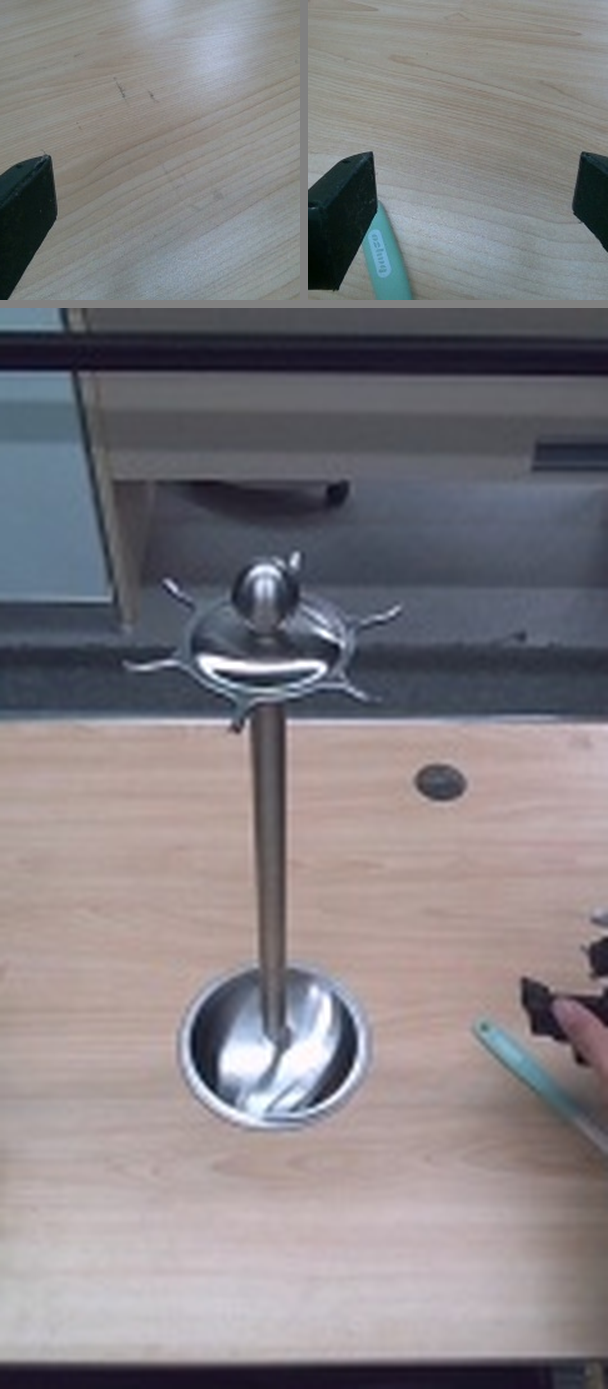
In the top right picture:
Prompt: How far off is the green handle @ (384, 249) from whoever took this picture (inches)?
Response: 5.5 inches

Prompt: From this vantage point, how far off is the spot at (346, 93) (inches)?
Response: 7.9 inches

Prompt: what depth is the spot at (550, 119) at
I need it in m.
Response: 0.185 metres

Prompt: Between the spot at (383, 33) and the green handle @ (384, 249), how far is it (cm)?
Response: 17.9 centimetres

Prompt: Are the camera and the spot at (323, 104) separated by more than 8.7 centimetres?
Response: Yes

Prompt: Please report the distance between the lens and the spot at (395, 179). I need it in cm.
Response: 16.7 centimetres

